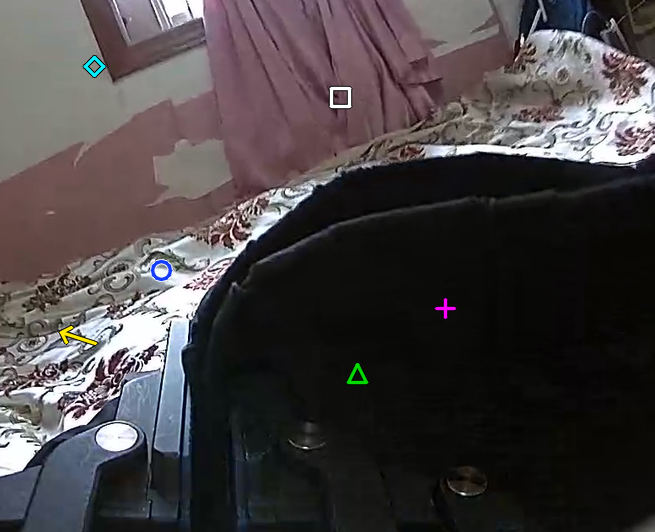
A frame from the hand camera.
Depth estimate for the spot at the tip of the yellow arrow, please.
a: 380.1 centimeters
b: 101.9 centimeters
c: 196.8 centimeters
b
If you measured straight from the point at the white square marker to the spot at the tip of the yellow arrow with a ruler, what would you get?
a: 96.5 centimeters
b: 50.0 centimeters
a
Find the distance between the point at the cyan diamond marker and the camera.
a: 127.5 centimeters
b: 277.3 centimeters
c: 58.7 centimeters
a
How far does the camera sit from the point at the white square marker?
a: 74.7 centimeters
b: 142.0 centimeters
b
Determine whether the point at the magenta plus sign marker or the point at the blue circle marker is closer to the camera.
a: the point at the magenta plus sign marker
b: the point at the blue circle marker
a
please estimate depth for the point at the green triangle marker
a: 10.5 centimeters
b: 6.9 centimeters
a
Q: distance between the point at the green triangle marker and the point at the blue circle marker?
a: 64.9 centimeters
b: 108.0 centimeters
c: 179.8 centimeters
b
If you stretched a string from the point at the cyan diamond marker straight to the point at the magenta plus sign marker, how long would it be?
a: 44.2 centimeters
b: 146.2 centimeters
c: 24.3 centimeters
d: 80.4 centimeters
b
